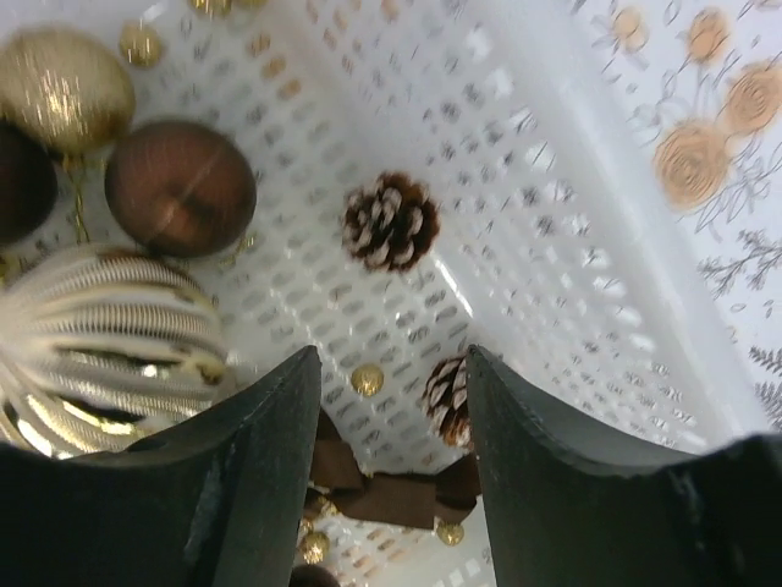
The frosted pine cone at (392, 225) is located 5.0 cm from the end effector's fingertips.
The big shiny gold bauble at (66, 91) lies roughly 13.0 cm from the fingertips.
